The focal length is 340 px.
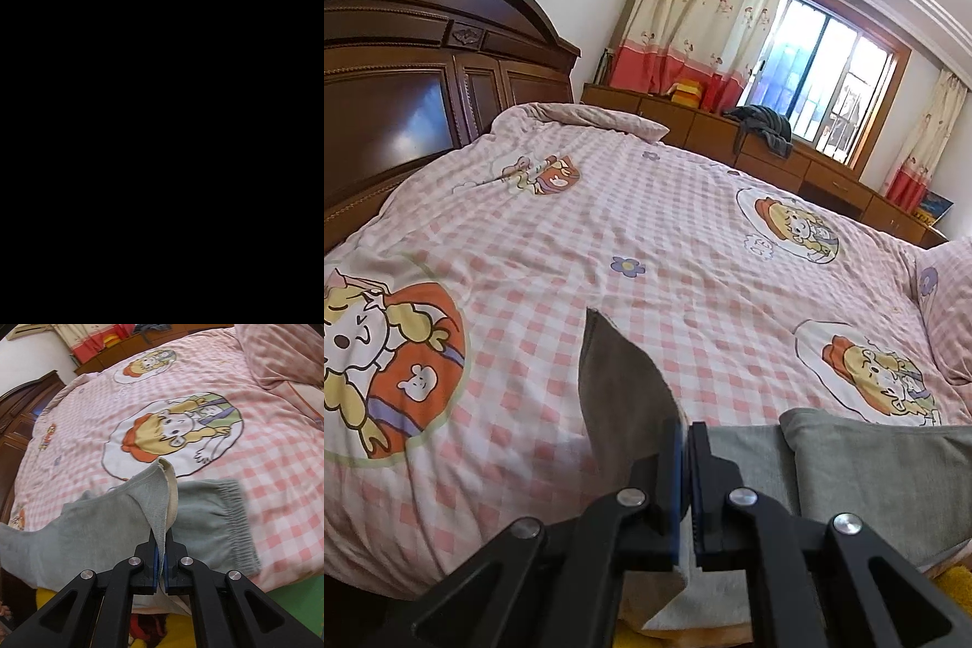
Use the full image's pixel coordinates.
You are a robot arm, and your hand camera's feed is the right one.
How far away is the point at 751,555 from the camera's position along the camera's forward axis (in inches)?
2.27

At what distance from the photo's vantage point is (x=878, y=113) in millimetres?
2030

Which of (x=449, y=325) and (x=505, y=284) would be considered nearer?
(x=449, y=325)

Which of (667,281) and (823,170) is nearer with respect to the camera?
(667,281)

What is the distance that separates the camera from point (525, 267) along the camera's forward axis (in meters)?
0.434

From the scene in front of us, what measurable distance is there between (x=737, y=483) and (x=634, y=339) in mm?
299

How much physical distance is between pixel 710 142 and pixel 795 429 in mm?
2261

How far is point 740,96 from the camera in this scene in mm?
2136

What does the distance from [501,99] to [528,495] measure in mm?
1073

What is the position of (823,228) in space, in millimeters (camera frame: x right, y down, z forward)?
(536, -305, 911)

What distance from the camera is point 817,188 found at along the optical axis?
215.6cm

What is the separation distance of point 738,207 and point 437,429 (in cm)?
85.9

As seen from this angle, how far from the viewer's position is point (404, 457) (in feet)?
0.624

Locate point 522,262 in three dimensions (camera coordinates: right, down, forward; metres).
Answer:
(-0.173, -0.086, 0.439)

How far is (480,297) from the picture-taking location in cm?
35.6

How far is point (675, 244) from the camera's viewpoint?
63.3 centimetres

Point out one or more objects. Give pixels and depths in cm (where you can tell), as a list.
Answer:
- dark wooden wardrobe (363, 94)
- grey pants (885, 473): 26.1 cm
- pink checked bedspread (670, 274): 52.5 cm

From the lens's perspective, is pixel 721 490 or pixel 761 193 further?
pixel 761 193
